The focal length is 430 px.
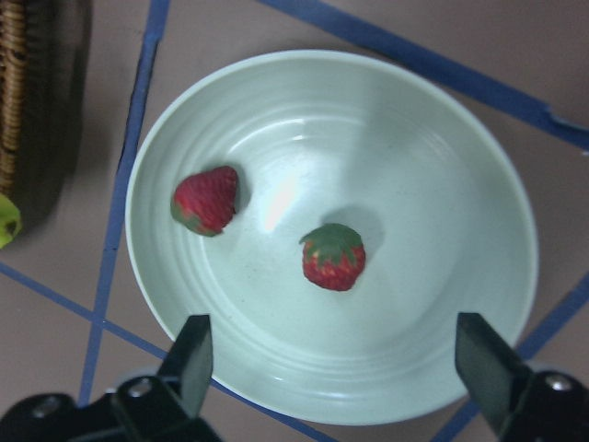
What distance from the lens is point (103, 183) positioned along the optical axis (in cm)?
25.1

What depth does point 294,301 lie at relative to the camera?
239 millimetres

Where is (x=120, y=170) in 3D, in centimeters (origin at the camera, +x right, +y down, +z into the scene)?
(-10.3, -2.8, 24.4)

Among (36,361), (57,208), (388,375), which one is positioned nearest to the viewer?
(388,375)

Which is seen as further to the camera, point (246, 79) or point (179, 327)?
point (179, 327)

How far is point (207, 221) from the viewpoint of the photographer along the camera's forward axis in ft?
0.709

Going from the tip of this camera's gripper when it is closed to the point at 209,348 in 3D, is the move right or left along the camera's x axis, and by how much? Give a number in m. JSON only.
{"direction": "left", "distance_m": 0.042}

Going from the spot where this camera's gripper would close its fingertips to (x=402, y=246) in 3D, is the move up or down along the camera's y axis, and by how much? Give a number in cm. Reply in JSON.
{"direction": "up", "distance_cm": 2.6}

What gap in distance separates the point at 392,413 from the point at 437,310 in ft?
0.209

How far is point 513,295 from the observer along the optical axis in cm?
18.8

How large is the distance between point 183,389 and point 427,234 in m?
0.130

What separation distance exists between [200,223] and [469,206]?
128 millimetres

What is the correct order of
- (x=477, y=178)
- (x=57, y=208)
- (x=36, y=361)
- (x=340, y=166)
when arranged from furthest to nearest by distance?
(x=36, y=361) > (x=57, y=208) > (x=340, y=166) > (x=477, y=178)

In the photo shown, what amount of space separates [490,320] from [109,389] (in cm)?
28.5

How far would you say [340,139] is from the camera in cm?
19.2

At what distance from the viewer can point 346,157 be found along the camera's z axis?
0.196m

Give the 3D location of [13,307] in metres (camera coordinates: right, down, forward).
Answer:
(-0.220, 0.067, 0.327)

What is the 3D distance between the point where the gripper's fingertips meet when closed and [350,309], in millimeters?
74

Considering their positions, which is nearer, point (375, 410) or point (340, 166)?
point (340, 166)

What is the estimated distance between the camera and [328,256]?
20.3cm

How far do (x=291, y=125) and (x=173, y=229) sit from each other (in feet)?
0.292

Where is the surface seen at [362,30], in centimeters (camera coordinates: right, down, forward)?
(2.5, -7.8, 17.7)

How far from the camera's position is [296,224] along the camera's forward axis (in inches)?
8.62

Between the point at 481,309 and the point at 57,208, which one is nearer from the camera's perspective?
the point at 481,309

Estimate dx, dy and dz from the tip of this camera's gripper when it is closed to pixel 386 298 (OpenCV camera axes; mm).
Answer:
(32, 2, 63)

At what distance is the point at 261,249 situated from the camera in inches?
9.08

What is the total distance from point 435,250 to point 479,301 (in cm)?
3.1
